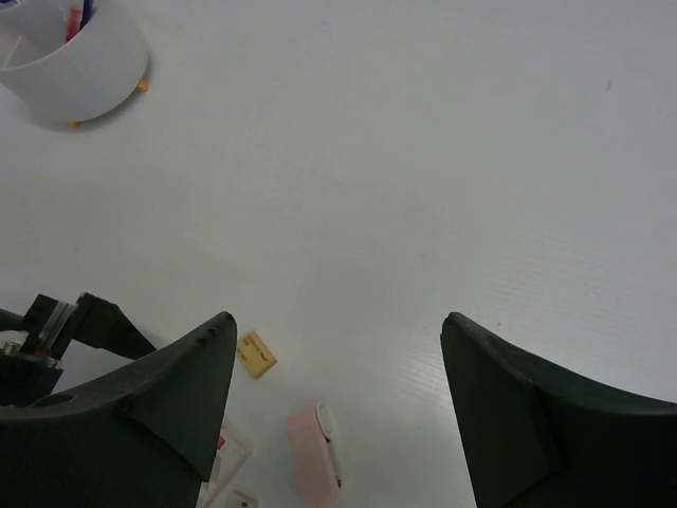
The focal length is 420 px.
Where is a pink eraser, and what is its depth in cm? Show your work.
Position in the image: (318, 478)
Edge pixels: (296, 463), (330, 455)
Size in pixels = √((330 − 296)² + (463 − 455)²) = 35 px
True size ≈ 2.3 cm
Distance from the camera = focal length × true size / size in pixels = 420 × 2.3 / 35 = 27.6 cm
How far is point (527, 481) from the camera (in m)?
0.080
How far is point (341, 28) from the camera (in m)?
0.452
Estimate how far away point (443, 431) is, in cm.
29.2
